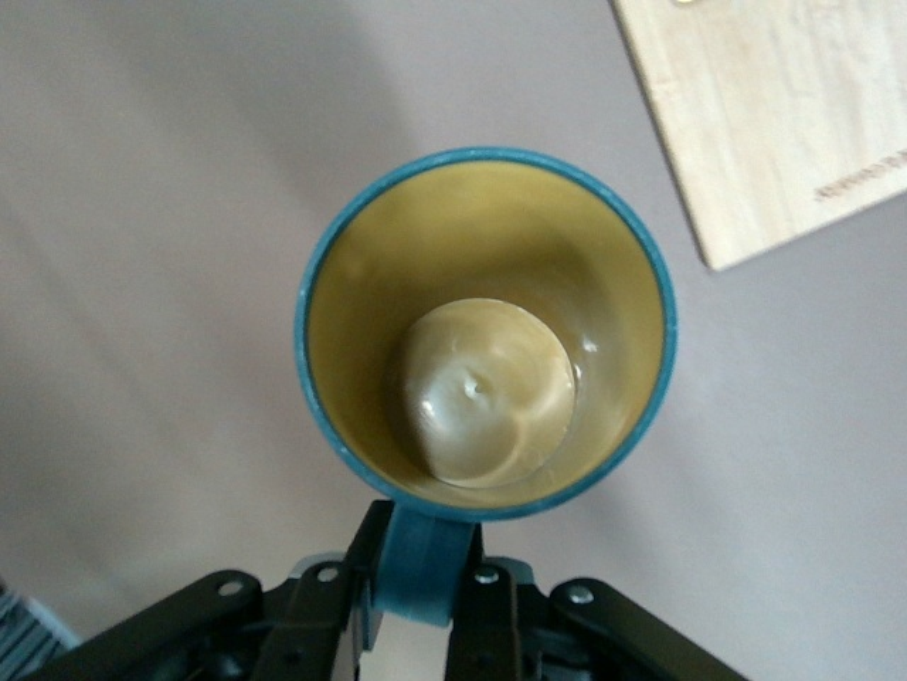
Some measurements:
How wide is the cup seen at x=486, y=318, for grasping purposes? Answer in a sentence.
To grasp the cup seen at x=486, y=318, the gripper must open about 83 millimeters.
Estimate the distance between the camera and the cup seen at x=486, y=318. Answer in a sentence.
Measured from the camera, the cup seen at x=486, y=318 is 198 millimeters away.
